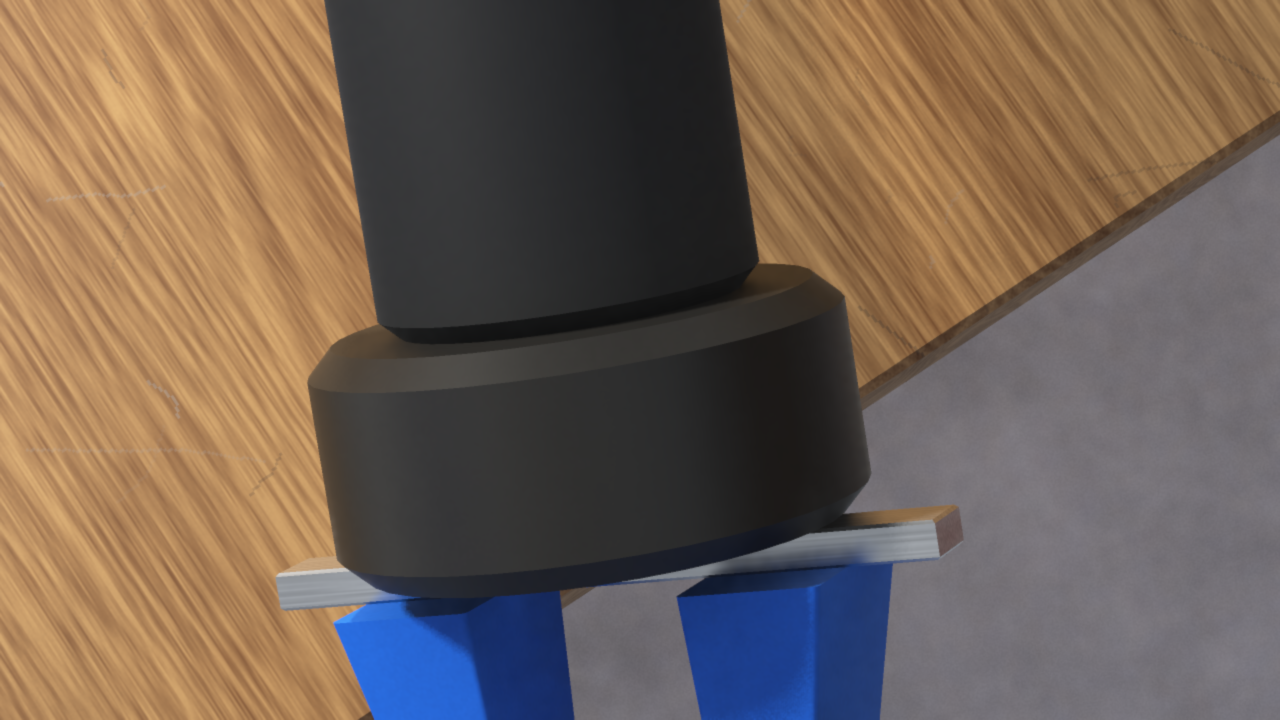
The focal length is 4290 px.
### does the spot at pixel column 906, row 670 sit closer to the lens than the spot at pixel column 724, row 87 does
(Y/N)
N

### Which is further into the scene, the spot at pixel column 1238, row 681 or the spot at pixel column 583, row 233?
spot at pixel column 1238, row 681

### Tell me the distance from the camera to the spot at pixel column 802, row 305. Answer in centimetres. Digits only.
62.3

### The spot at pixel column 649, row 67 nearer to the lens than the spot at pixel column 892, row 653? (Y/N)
Y

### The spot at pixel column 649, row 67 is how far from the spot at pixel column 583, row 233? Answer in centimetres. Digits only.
2.6

